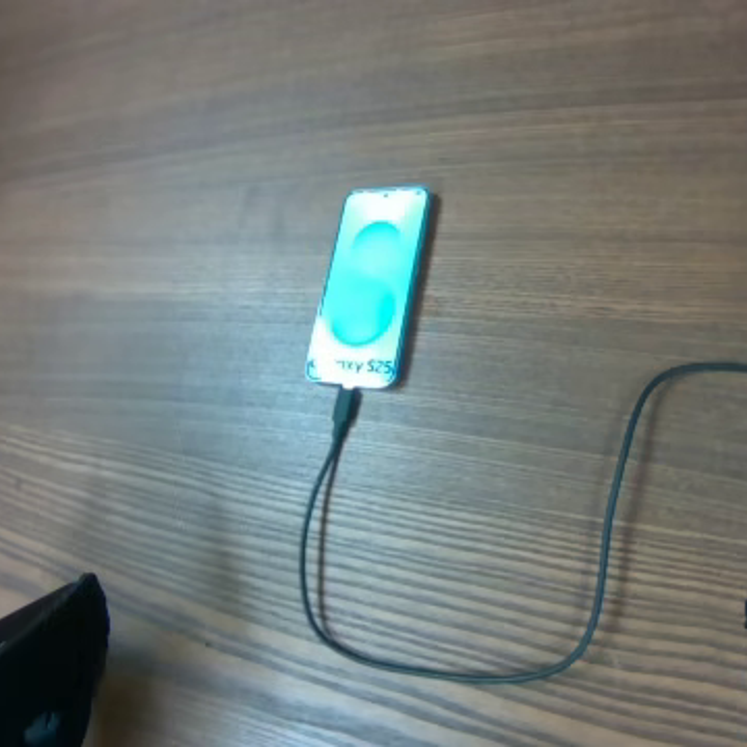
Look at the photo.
Give me the fingertip distance to the phone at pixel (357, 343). Use cm. Round it. Return JSON.
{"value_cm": 37}

